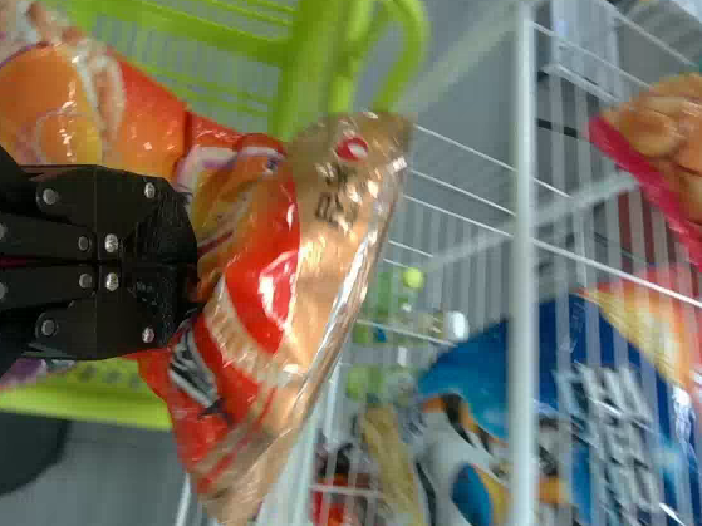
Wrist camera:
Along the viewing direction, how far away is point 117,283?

About 128 mm.

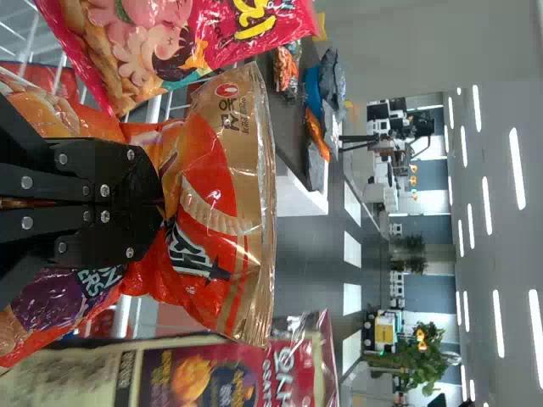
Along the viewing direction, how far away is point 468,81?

About 1845 mm.

